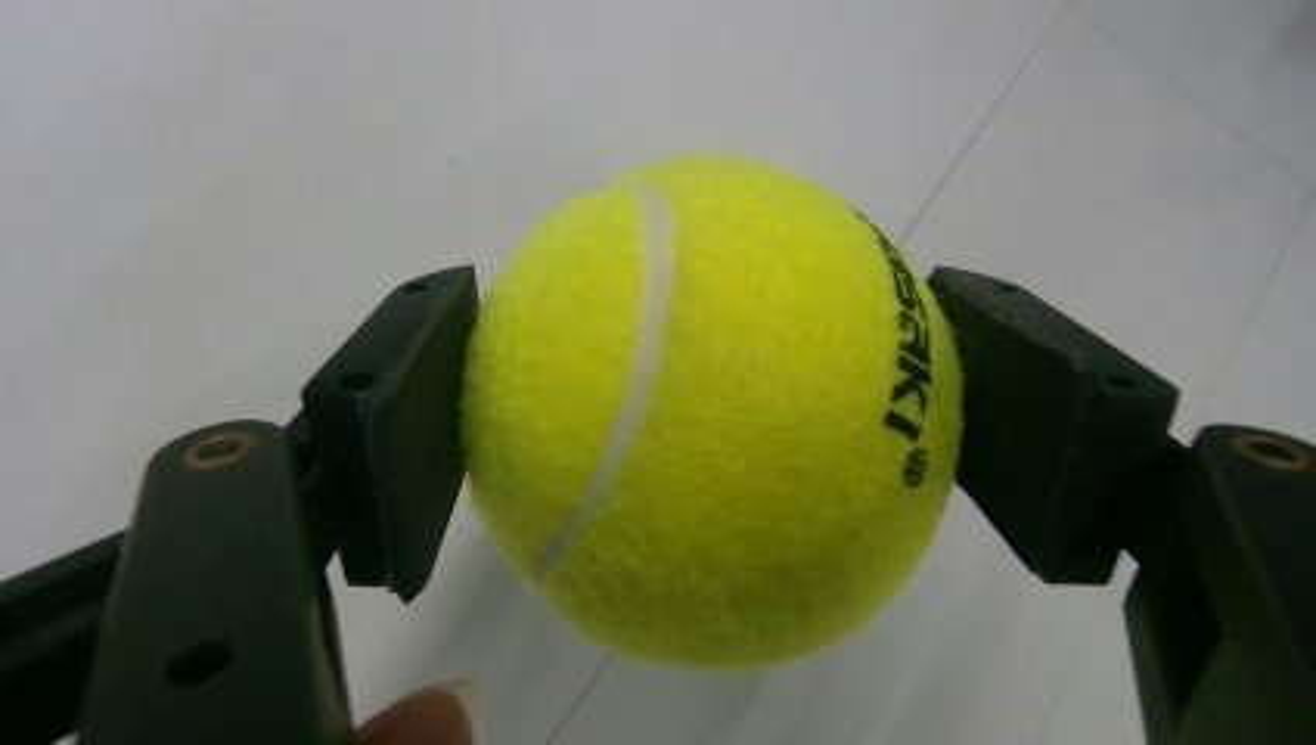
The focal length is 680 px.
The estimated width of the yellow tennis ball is 2.1 in.
